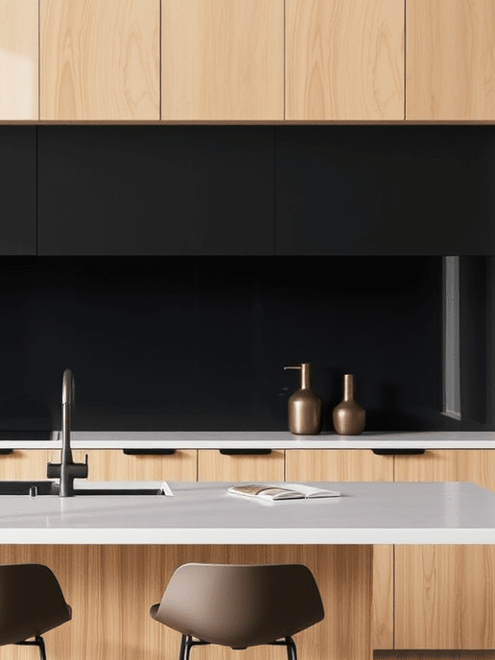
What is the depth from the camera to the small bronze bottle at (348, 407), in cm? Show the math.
Edges: (348, 373), (347, 435)
Real span parallel to the image plane: about 24.4 cm
Span in pixels = sqrt((348 - 347)^2 + (435 - 373)^2) = 62 px
Focal length: about 1280 px
Distance = focal length * real span / span in pixels = 1280 * 24.4 / 62 = 503.7 cm
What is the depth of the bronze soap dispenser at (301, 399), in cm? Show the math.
Edges: (301, 363), (306, 434)
Real span parallel to the image plane: about 28.2 cm
Span in pixels = sqrt((306 - 301)^2 + (434 - 363)^2) = 71 px
Distance = focal length * real span / span in pixels = 1280 * 28.2 / 71 = 508.4 cm
